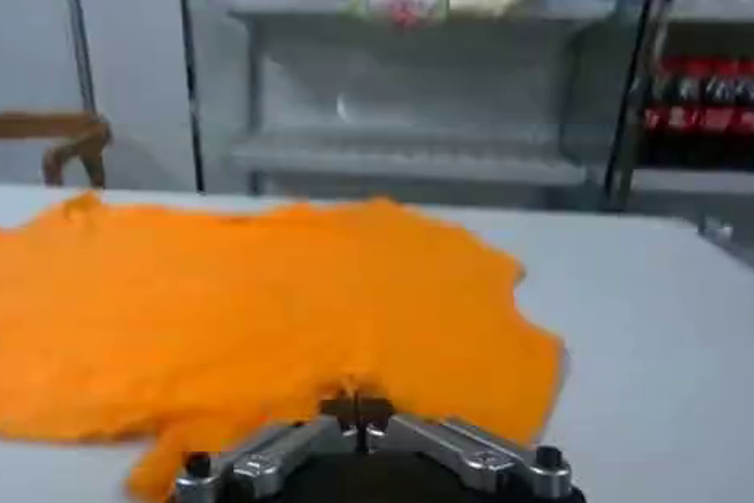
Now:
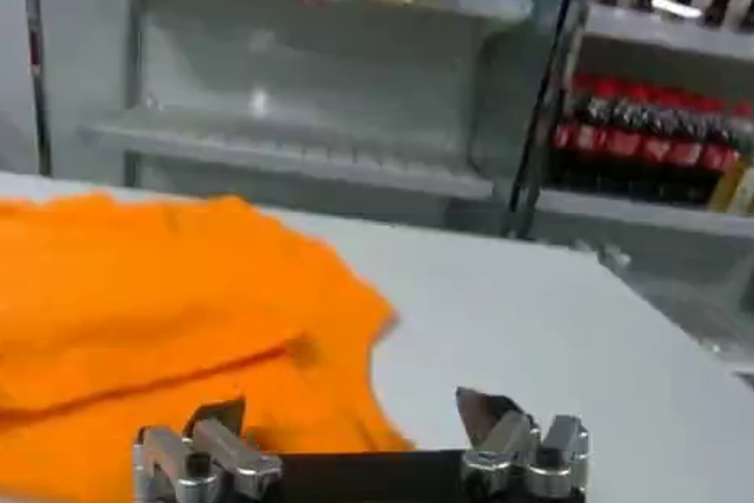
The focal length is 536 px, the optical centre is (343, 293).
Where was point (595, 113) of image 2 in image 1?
[685, 93]
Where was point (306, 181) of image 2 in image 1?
[409, 182]
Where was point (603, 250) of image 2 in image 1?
[703, 224]
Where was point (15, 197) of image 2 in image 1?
[231, 211]
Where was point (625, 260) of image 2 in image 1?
[728, 230]
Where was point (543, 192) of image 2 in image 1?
[637, 173]
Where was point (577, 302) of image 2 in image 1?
[664, 257]
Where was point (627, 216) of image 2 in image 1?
[724, 188]
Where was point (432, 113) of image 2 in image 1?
[523, 109]
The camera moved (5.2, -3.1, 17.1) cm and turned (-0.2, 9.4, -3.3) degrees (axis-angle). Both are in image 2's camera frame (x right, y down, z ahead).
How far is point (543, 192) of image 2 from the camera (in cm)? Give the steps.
Match in image 1: (637, 173)
Lens distortion: small
Corrected for the turn = (637, 173) rotated by (0.2, -9.4, 3.3) degrees = (537, 193)
Shift in x = 537 - 543 = -6 px, too small to triangulate
Depth by eye ≈ 113.4 cm
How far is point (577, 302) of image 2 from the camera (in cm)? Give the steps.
Match in image 1: (664, 257)
Lens distortion: small
Corrected for the turn = (664, 257) rotated by (0.2, -9.4, 3.3) degrees = (556, 273)
Shift in y = 273 - 302 = -29 px
Pixels from centre = 273 - 293 = -20 px
Depth = (focal length * move down - pixels from centre * move ahead) / shift = (536 * (-3.1) - (-20) * 17.1) / (-29) = (-1661.6 - (-342)) / (-29) = -1319.6 / (-29) = 45.5 cm
